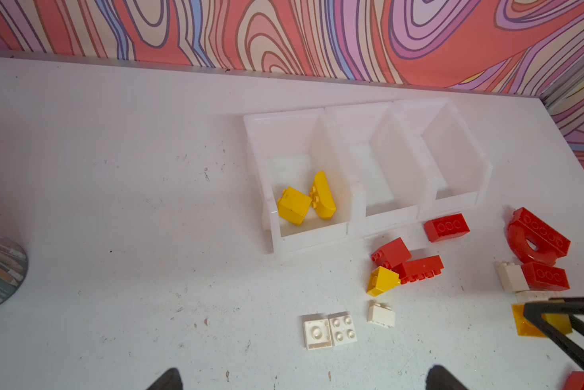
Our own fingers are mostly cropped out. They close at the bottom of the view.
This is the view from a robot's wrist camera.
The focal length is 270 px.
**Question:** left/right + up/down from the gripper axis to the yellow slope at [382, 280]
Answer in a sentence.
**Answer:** To center the yellow slope at [382, 280] on the tool axis, the gripper moves 4 inches to the right and 5 inches down.

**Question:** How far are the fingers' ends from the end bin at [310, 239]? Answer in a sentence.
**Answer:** Measured at the fingertips, my distance to the end bin at [310, 239] is 10 inches.

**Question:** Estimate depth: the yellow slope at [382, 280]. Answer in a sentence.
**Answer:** The picture puts the yellow slope at [382, 280] at a depth of 14 inches.

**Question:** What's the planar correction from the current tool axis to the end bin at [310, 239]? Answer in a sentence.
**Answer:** To center the end bin at [310, 239] on the tool axis, the gripper moves 1 inch to the right and 3 inches down.

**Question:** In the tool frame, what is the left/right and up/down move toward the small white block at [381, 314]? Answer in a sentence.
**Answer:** To center the small white block at [381, 314] on the tool axis, the gripper moves 4 inches to the right and 6 inches down.

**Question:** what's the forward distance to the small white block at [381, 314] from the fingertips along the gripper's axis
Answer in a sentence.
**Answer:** Only counting the approach direction, the small white block at [381, 314] is forward of the fingertip plane by 8 inches.

